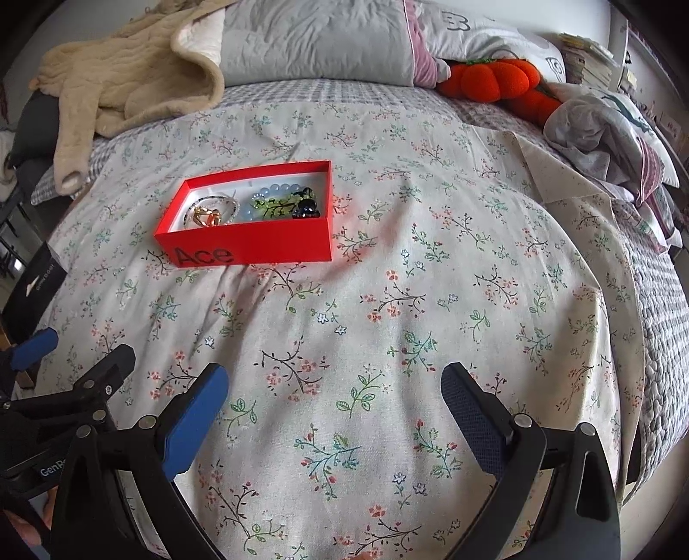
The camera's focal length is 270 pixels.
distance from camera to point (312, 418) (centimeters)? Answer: 17.1
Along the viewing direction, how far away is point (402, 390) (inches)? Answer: 7.4
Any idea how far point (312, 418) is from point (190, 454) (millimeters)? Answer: 114
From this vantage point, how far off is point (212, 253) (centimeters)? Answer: 24.6
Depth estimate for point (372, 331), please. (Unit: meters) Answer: 0.218
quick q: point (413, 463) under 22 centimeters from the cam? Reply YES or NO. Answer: YES
